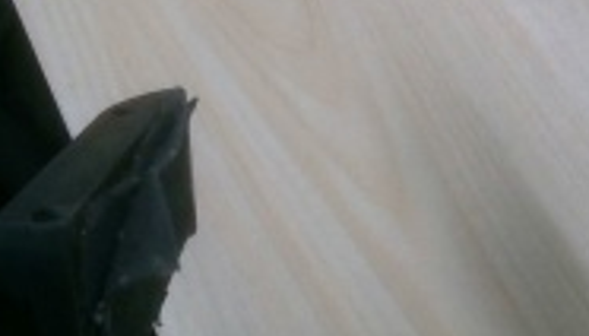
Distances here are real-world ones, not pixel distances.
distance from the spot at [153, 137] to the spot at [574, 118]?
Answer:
approximately 10.2 centimeters
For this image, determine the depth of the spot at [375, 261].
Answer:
approximately 15.7 centimeters
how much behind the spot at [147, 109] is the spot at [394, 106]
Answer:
approximately 6.8 centimeters
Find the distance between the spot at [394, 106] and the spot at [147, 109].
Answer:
approximately 8.1 centimeters
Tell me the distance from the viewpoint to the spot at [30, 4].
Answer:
approximately 19.5 centimeters
